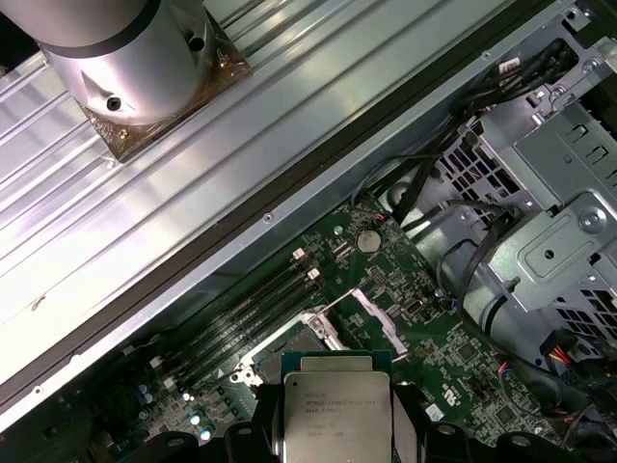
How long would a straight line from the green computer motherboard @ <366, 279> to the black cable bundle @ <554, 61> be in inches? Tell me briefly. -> The distance is about 7.9 in.
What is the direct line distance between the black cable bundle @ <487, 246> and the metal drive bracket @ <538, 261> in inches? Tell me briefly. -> It comes to 1.3 in.
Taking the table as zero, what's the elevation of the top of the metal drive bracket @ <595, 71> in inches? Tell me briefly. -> Its top is 6.4 in up.
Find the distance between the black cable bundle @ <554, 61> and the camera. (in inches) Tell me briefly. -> The depth is 8.9 in.
